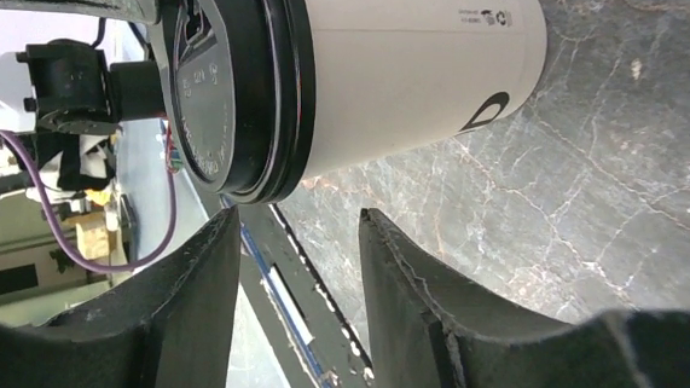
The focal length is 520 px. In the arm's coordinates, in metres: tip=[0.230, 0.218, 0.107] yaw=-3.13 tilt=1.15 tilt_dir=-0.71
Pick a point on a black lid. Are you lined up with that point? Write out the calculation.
Black lid: pixel (233, 42)
Going straight down, the gripper lands at: (527, 171)
Error right in the image ≈ 0.006 m (as if seen from straight overhead; perspective puts the point's pixel left of the landing spot)
Error up in the image ≈ 0.050 m
Image right, in the arm's axes = (cos(yaw), sin(yaw)) = (cos(-3.13), sin(-3.13)) = (-1.000, -0.012)
Image up, in the arm's axes = (-sin(yaw), cos(yaw)) = (0.012, -1.000)
Move = error right × image right + error up × image up = 0.006 × (-1.000, -0.012) + 0.050 × (0.012, -1.000) = (-0.005, -0.050) m
Target = tip + move = (0.230, 0.218) + (-0.005, -0.050) = (0.225, 0.168) m
Length of the move = √((-0.005)² + (-0.050)²) = 0.050 m
Lined up (within 0.02 m)? 0.050 ≥ 0.02, so no
